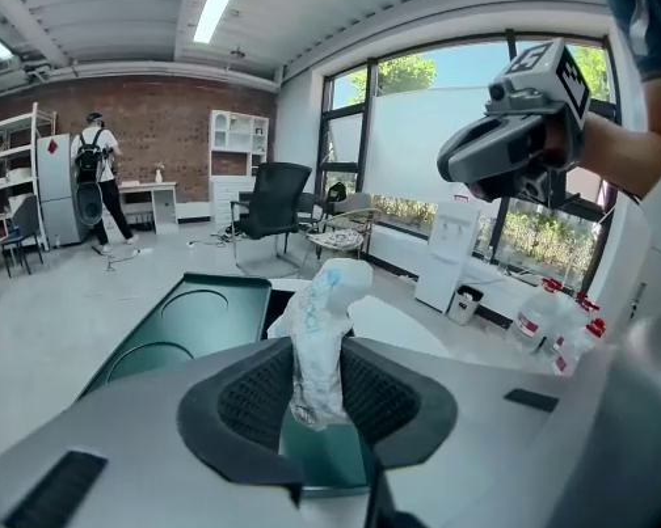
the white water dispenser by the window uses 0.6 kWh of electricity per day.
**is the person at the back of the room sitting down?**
no, they're on their feet.

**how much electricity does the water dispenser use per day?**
0.6 kWh

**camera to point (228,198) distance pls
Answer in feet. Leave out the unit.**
9.1

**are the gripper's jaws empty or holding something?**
they're holding a crumpled whitish item.

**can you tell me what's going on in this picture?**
a gripper is holding a crumpled white and light blue item over a dark green tray in a bright room with chairs, big windows and a person in the background.

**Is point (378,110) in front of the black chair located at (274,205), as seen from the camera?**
no

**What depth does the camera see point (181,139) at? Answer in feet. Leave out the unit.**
7.7

